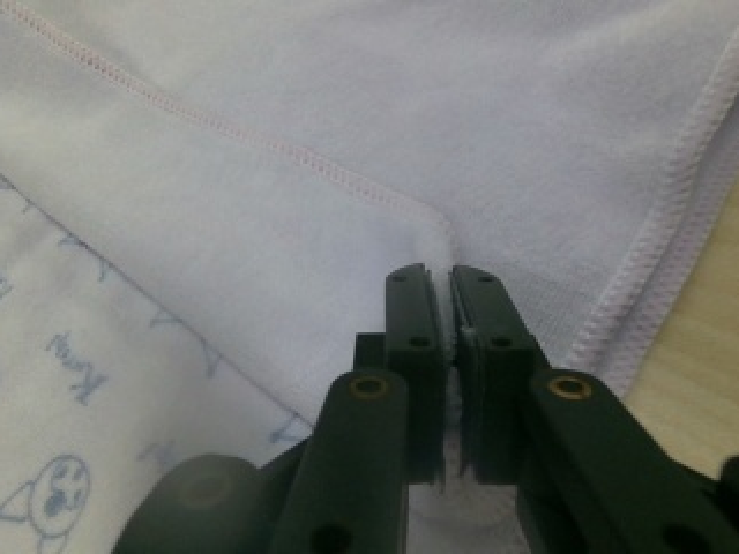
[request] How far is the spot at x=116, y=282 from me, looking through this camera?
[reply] 15.0 cm.
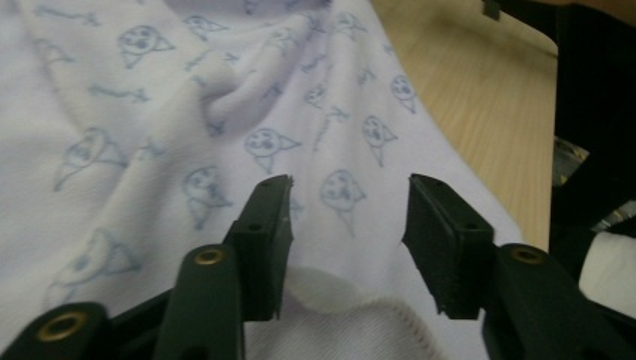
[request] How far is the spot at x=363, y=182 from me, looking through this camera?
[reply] 16.6 cm.
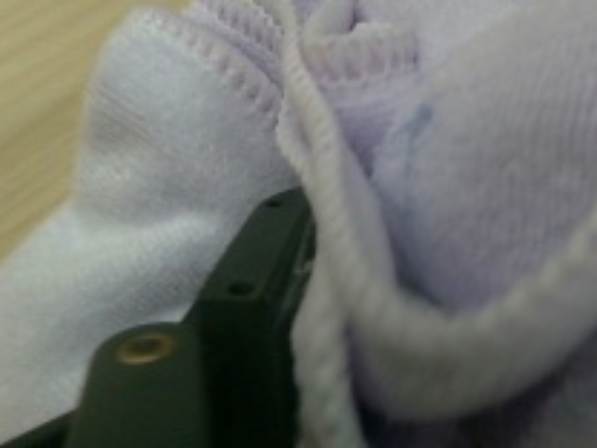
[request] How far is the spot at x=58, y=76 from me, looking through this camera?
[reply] 17.1 cm.
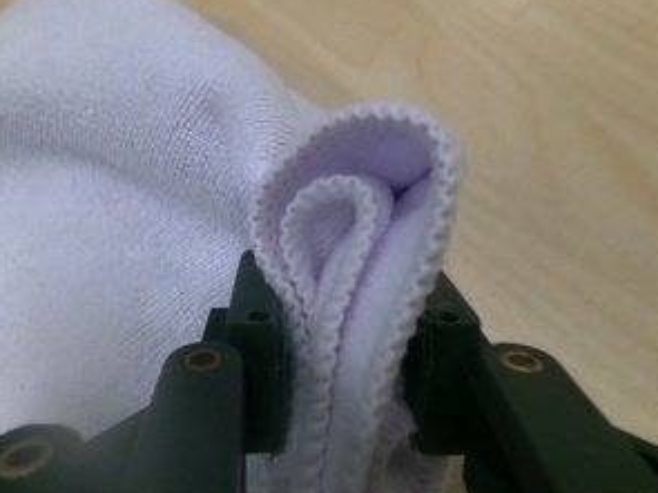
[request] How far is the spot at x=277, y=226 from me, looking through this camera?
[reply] 9.3 cm.
